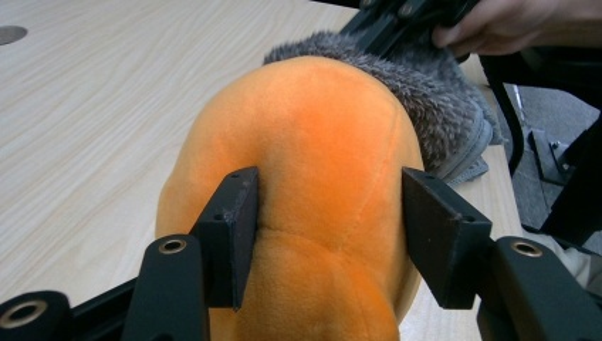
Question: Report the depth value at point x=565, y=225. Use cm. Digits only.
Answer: 44.2

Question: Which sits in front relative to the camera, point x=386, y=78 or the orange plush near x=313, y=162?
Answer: orange plush near x=313, y=162

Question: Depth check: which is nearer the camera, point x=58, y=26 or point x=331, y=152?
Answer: point x=331, y=152

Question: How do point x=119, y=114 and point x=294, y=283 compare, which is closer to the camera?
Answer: point x=294, y=283

